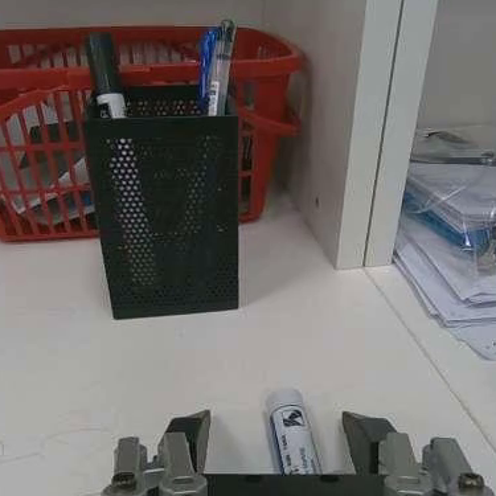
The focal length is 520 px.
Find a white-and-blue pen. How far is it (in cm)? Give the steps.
Position in the image: (289, 434)
Edges: (271, 438), (310, 429)
Apparent span = sqrt((310 - 271)**2 + (438 - 429)**2) = 40 px
True span ~ 1.6 cm
Distance = focal length * true span / apparent span = 520 * 1.6 / 40 = 20.8 cm
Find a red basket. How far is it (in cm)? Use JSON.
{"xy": [23, 117], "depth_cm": 29.9}
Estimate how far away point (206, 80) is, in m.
0.271
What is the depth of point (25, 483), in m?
0.206
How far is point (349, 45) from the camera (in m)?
0.277
